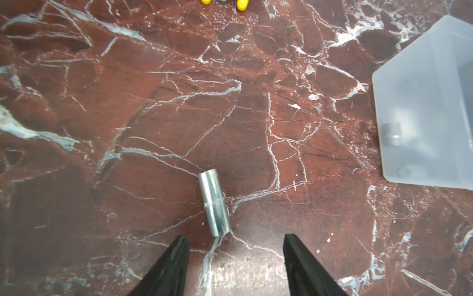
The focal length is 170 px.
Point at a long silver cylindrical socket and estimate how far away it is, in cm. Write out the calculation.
Position in the image: (212, 194)
Endpoints: (204, 205), (224, 200)
Size in the image = √((224 - 204)² + (205 - 200)²) = 21 px
True size ≈ 1.6 cm
Depth = focal length · true size / size in the image = 170 · 1.6 / 21 = 13.0 cm
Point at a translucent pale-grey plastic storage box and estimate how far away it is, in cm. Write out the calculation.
Position in the image: (422, 83)
Endpoints: (422, 34), (422, 184)
Size in the image = 184 - 34 = 150 px
True size ≈ 13.7 cm
Depth = focal length · true size / size in the image = 170 · 13.7 / 150 = 15.5 cm
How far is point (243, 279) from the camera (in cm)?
13.9
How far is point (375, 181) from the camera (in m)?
0.189
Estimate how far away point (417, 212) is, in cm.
19.5
